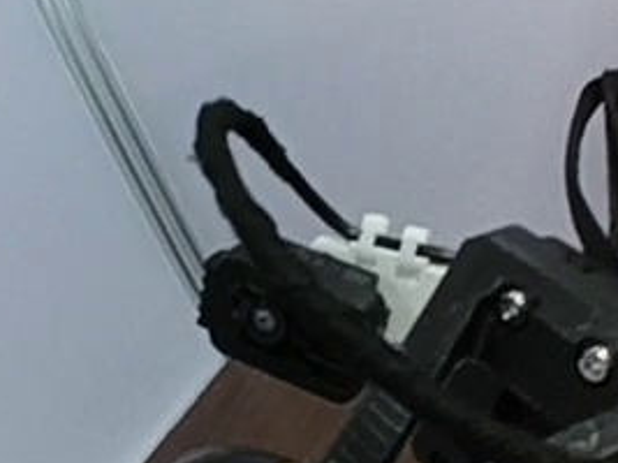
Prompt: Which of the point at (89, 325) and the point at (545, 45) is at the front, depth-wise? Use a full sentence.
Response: When the point at (89, 325) and the point at (545, 45) are compared by distance to the camera, the closer is the point at (545, 45).

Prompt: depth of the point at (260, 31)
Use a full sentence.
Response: Looking through the camera, the point at (260, 31) is about 769 mm away.

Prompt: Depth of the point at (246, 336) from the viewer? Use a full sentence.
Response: Relative to the camera, the point at (246, 336) sits at a depth of 226 mm.

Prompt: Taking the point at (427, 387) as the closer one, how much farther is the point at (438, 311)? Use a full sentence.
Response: Taking the point at (427, 387) as the reference, the point at (438, 311) is farther away by 24 mm.

